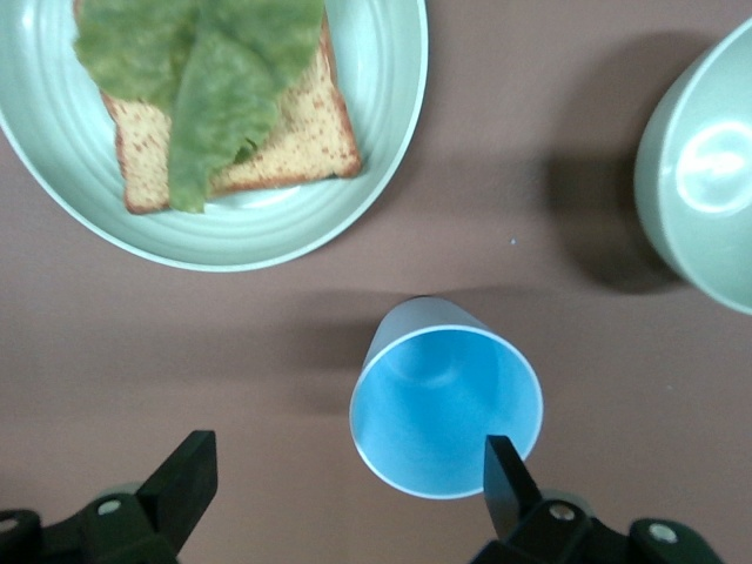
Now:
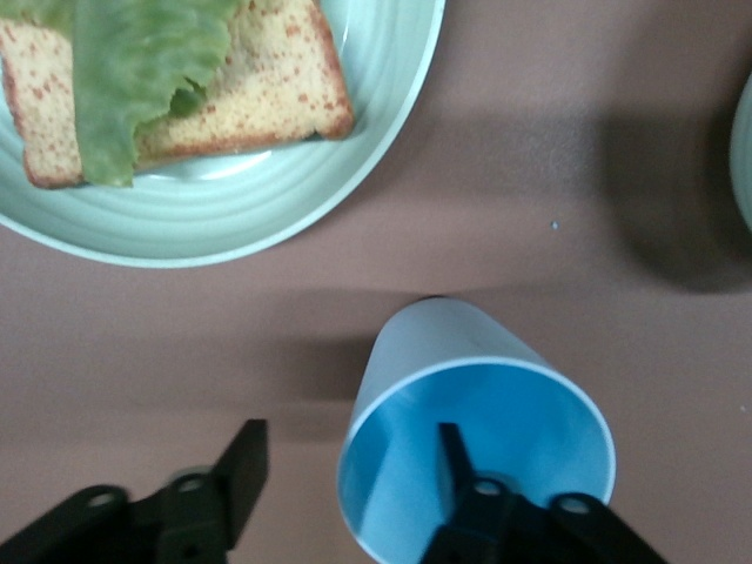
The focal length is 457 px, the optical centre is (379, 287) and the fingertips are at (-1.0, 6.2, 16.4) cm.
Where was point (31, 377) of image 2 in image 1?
[106, 359]
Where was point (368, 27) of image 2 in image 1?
[371, 99]
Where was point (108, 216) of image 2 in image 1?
[177, 234]
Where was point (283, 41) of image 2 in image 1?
[312, 112]
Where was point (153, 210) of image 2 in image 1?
[210, 230]
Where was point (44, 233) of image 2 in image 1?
[134, 245]
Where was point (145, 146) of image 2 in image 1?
[211, 184]
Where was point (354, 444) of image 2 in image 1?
[362, 387]
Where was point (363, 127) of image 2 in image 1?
[367, 169]
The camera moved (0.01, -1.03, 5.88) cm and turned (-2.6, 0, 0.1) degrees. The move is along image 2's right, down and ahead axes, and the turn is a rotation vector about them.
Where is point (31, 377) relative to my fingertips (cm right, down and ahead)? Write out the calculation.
Match in image 1: (106, 359)
Lens distortion: small
With the camera's turn undone = (106, 359) rotated by (2.6, 0, -0.1) degrees = (108, 338)
Parallax in x = 108 − 31 = 77 px
Pixels from centre = 108 − 379 = -271 px
Depth = (focal length × move right − pixels from centre × move ahead) ÷ parallax = (457 × 0.01 − (-271) × 5.88) ÷ 77 = (4.57 − (-1593.48)) ÷ 77 = 1598.05 ÷ 77 = 20.8 cm
Right of the camera ≈ -16.1 cm
Down from the camera ≈ 4.1 cm
Offset = (right, down, depth) − fingertips = (-16.1, 4.1, 20.8) − (-1.0, 6.2, 16.4) = (-15.1, -2.1, 4.4) cm
If I closed now, would that point be between the fingertips? no
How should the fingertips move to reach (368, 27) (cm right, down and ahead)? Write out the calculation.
Match in image 1: (371, 99)
Lens distortion: small
With the camera's turn undone = (371, 99) rotated by (2.6, 0, -0.1) degrees = (370, 74)
Parallax in y = 74 − 27 = 47 px
Pixels from centre = 74 − 287 = -213 px
Depth = (focal length × move down − pixels from centre × move ahead) ÷ parallax = (457 × (-1.03) − (-213) × 5.88) ÷ 47 = (-470.71 − (-1252.44)) ÷ 47 = 781.73 ÷ 47 = 16.6 cm
Right of the camera = (x − centre x) × depth ÷ focal length = (368 − 379) × 16.6 ÷ 457 = -0.4 cm
Down from the camera = (y − centre y) × depth ÷ focal length = (27 − 287) × 16.6 ÷ 457 = -9.4 cm
Offset = (right, down, depth) − fingertips = (-0.4, -9.4, 16.6) − (-1.0, 6.2, 16.4) = (0.6, -15.6, 0.2) cm
If I closed now, would that point be between the fingertips? no
